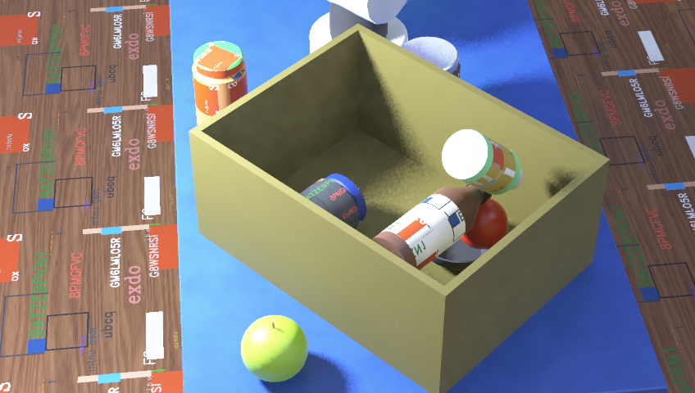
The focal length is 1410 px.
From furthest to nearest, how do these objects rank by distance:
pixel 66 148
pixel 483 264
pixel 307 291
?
pixel 66 148 > pixel 307 291 > pixel 483 264

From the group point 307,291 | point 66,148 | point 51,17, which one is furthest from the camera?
point 51,17

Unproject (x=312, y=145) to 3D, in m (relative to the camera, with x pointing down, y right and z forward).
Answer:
(-0.069, -0.047, 1.885)

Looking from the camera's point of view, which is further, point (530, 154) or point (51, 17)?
point (51, 17)

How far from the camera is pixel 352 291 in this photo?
63.47 inches

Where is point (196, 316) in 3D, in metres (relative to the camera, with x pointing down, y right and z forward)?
(0.144, -0.182, 1.695)

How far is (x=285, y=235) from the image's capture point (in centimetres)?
165.2

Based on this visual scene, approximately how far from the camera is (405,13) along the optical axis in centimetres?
215.7

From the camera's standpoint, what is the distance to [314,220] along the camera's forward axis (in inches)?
62.64

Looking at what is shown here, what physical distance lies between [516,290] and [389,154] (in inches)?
14.13

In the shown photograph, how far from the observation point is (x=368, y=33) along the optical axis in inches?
72.08

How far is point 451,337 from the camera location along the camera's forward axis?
60.96 inches

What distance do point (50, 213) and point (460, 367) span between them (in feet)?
4.57

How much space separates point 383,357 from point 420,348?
7.9 cm

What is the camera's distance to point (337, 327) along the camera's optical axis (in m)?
1.68

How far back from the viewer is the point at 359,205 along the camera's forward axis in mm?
1757

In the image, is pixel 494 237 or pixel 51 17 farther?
pixel 51 17

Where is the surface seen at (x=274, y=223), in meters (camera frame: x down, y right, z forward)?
(0.031, -0.086, 1.656)

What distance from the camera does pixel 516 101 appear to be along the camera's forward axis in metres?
2.00

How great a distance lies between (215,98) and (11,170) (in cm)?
115.6

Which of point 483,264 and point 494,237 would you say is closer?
point 483,264

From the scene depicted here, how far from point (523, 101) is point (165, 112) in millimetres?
1205

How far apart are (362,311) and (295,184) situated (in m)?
0.30
